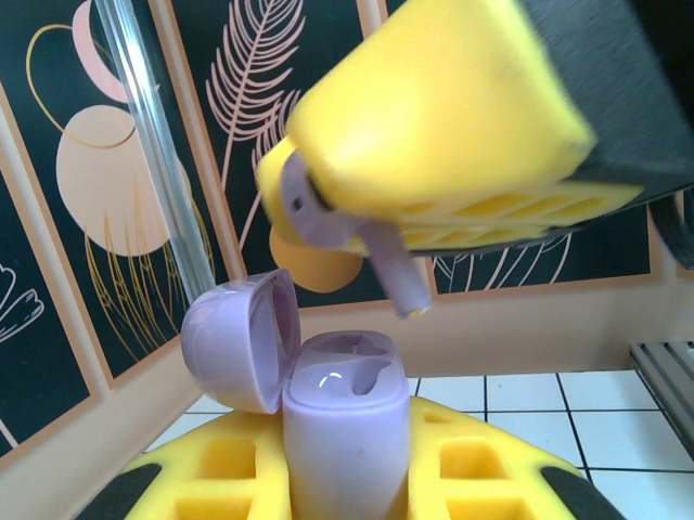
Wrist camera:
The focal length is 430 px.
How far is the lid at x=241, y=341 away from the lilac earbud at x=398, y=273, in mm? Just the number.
30
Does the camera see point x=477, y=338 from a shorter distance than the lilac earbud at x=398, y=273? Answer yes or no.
No
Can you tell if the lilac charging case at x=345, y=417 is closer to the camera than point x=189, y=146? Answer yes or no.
Yes
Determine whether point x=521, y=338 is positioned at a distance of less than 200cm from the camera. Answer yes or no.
Yes
